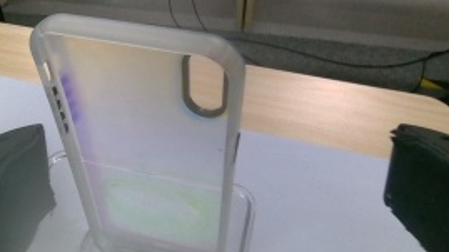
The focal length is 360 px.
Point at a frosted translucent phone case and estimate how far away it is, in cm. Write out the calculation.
Pixel: (149, 142)
Opposite edges: (62, 137), (234, 158)
Apparent size = sqrt((234 - 62)^2 + (158 - 137)^2) = 173 px
Physical size ≈ 7.5 cm
Depth = focal length * physical size / apparent size = 360 * 7.5 / 173 = 15.6 cm
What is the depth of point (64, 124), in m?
0.151
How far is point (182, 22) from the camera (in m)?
1.634
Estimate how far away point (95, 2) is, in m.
1.786
